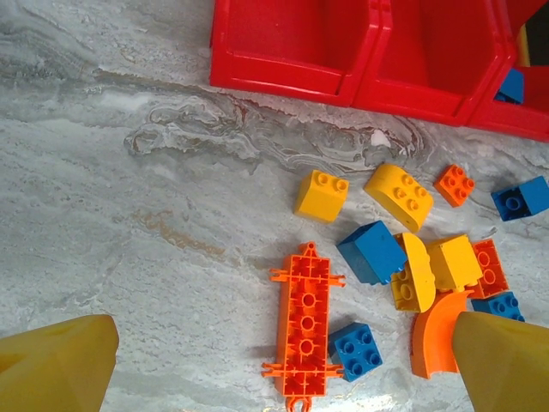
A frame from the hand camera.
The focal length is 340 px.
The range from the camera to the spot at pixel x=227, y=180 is 27.1 cm.
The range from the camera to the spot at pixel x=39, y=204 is 22.8 cm.
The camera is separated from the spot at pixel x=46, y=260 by 22.2 cm.
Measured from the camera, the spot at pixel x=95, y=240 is 23.3 cm away.
